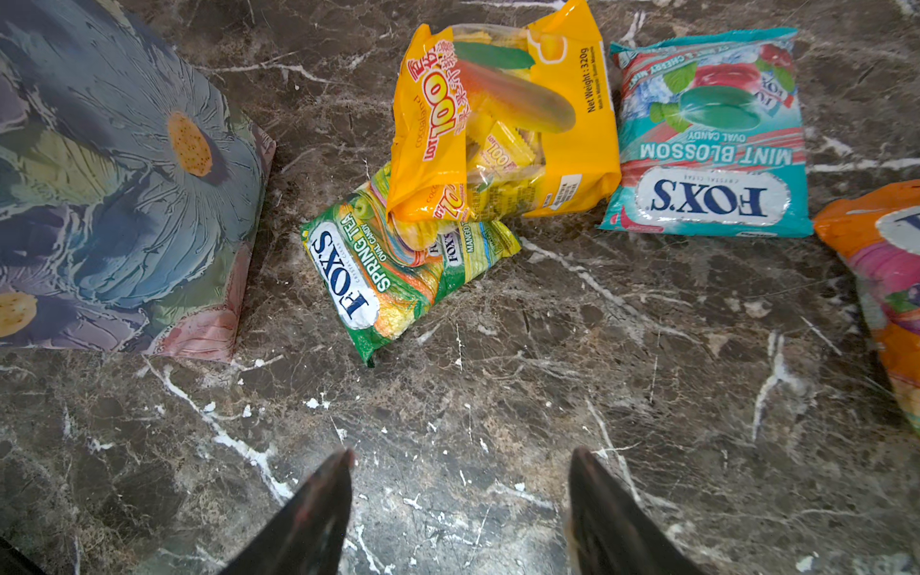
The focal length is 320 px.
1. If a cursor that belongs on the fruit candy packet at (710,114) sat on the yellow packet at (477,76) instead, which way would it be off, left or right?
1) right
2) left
2) left
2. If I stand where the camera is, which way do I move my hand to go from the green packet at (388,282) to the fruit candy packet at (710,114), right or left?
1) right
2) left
1) right
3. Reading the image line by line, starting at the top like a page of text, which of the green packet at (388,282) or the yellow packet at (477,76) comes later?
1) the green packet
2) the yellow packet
1) the green packet
